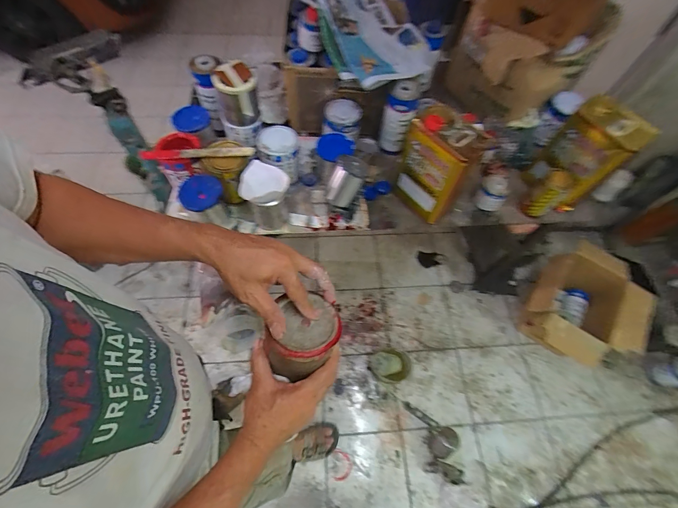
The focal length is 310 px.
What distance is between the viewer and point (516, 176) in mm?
961

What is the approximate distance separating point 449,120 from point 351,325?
3.110 ft

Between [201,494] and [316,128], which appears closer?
[201,494]

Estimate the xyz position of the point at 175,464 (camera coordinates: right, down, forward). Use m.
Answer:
(-0.172, 0.221, 0.330)

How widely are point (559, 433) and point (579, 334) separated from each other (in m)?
0.425

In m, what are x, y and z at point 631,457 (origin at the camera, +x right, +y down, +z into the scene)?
(1.138, 0.792, 1.227)

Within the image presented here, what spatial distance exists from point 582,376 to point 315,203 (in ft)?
4.518

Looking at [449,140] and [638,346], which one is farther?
[638,346]

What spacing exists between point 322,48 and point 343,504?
145.3cm

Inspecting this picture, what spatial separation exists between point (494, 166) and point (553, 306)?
2.442 feet

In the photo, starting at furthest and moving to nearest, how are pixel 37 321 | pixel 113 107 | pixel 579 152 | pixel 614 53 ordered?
pixel 614 53 > pixel 113 107 > pixel 579 152 > pixel 37 321

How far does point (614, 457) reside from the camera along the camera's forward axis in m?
1.224

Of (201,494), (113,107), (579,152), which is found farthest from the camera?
(113,107)

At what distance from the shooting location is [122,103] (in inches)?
35.38

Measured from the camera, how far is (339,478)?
45.29 inches

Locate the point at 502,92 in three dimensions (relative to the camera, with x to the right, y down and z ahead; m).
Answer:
(0.489, -0.484, 0.942)

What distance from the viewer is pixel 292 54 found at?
86.5cm

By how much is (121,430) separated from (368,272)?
130.6 centimetres

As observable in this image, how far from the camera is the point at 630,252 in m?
1.555

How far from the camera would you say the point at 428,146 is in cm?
71.0

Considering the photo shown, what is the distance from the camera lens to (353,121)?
0.868 m

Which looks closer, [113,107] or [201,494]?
[201,494]

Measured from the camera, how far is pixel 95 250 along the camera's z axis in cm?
36.3
